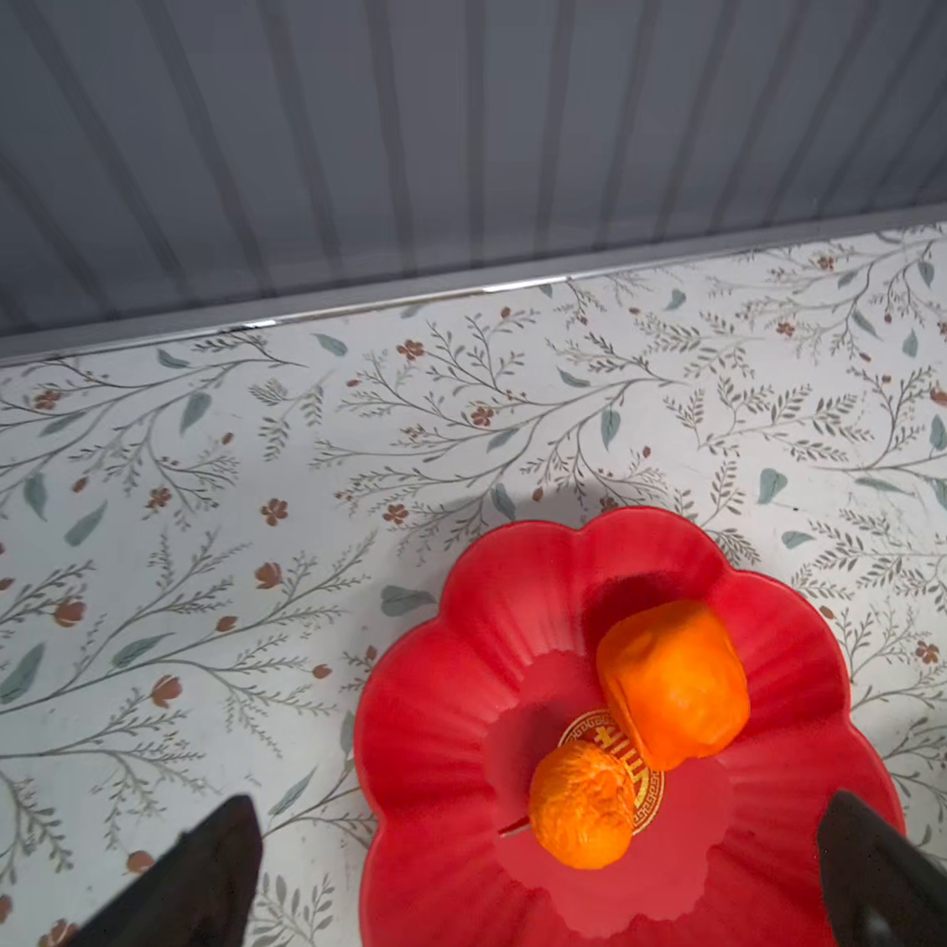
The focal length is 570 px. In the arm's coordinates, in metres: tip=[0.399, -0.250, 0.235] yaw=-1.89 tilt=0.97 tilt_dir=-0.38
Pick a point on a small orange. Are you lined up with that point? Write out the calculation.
Small orange: pixel (578, 809)
Going straight down, the gripper lands at: (498, 837)
Offset right in the image ~ 0.034 m
Offset up in the image ~ 0.010 m
Image right, in the arm's axes = (cos(yaw), sin(yaw)) = (cos(-1.89), sin(-1.89)) = (-0.314, -0.949)
Image up, in the arm's axes = (-sin(yaw), cos(yaw)) = (0.949, -0.314)
Move = offset right * image right + offset up * image up = 0.034 * (-0.314, -0.949) + 0.010 * (0.949, -0.314) = (-0.001, -0.035) m
Target = tip + move = (0.399, -0.250) + (-0.001, -0.035) = (0.398, -0.285) m
Distance to move = sqrt((-0.001)**2 + (-0.035)**2) = 0.035 m
Lined up (within 0.02 m)? 0.035 >= 0.02, so no
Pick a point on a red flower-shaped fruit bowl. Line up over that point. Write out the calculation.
Red flower-shaped fruit bowl: pixel (701, 920)
Going straight down, the gripper lands at: (498, 837)
Offset right in the image ~ 0.099 m
Offset up in the image ~ -0.034 m
Image right, in the arm's axes = (cos(yaw), sin(yaw)) = (cos(-1.89), sin(-1.89)) = (-0.314, -0.949)
Image up, in the arm's axes = (-sin(yaw), cos(yaw)) = (0.949, -0.314)
Move = offset right * image right + offset up * image up = 0.099 * (-0.314, -0.949) + (-0.034) * (0.949, -0.314) = (-0.063, -0.083) m
Target = tip + move = (0.399, -0.250) + (-0.063, -0.083) = (0.336, -0.333) m
Distance to move = sqrt((-0.063)**2 + (-0.083)**2) = 0.104 m
Already lined up (within 0.02 m)? 0.104 >= 0.02, so no
